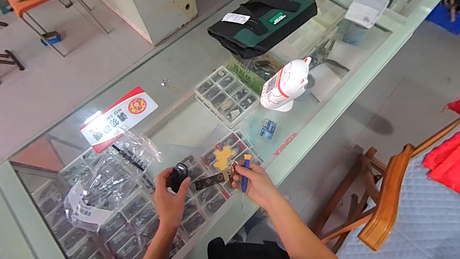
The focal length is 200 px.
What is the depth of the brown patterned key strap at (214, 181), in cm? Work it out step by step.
Edges: (195, 187), (229, 175)
Actual span ~ 8.9 cm
Apparent span = sqrt((229 - 195)**2 + (187 - 175)**2) = 36 px
Depth = focal length * actual span / apparent span = 200 * 8.9 / 36 = 49.4 cm
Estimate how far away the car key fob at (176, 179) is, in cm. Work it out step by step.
Edges: (186, 165), (170, 189)
Actual span ~ 6.6 cm
Apparent span = sqrt((186 - 170)**2 + (189 - 165)**2) = 29 px
Depth = focal length * actual span / apparent span = 200 * 6.6 / 29 = 45.5 cm
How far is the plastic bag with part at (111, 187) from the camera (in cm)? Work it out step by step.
Edges: (147, 138), (71, 223)
Actual span ~ 27.6 cm
Apparent span = sqrt((147 - 71)**2 + (223 - 138)**2) = 114 px
Depth = focal length * actual span / apparent span = 200 * 27.6 / 114 = 48.4 cm
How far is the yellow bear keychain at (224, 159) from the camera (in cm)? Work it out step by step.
Edges: (228, 145), (216, 168)
Actual span ~ 6.6 cm
Apparent span = sqrt((228 - 216)**2 + (168 - 145)**2) = 26 px
Depth = focal length * actual span / apparent span = 200 * 6.6 / 26 = 50.8 cm
